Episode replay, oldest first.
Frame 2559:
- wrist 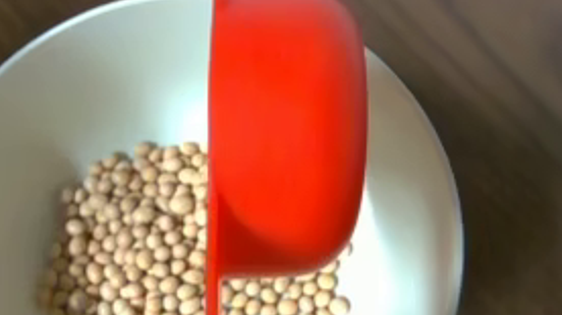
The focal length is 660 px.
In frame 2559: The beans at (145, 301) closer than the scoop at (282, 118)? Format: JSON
{"value": false}
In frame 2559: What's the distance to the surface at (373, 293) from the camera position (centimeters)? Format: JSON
{"value_cm": 23.7}
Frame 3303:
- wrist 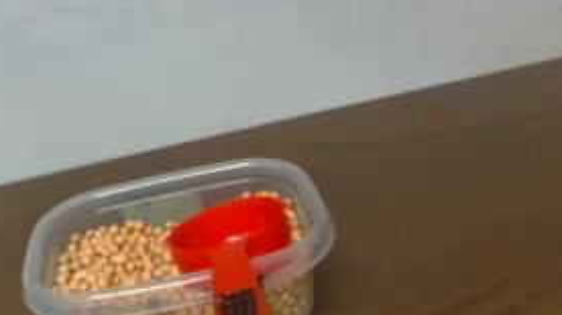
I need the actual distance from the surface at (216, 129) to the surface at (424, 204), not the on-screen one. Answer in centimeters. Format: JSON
{"value_cm": 23.3}
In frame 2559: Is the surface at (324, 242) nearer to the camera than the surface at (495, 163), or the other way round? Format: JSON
{"value": "surface at (324, 242)"}
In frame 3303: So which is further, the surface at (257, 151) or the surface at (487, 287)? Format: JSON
{"value": "surface at (257, 151)"}
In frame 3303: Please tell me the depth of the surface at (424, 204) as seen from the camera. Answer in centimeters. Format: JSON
{"value_cm": 47.4}
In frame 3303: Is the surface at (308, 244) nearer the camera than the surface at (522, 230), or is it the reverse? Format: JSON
{"value": "surface at (308, 244)"}
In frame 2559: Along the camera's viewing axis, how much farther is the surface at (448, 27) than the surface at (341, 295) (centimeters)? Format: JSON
{"value_cm": 9.0}
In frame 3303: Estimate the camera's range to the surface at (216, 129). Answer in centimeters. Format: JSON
{"value_cm": 63.1}
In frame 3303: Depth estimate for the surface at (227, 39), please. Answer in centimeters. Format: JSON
{"value_cm": 60.2}
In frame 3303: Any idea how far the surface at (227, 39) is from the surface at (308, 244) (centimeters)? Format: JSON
{"value_cm": 32.7}
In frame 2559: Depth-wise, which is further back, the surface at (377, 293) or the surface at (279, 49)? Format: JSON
{"value": "surface at (377, 293)"}
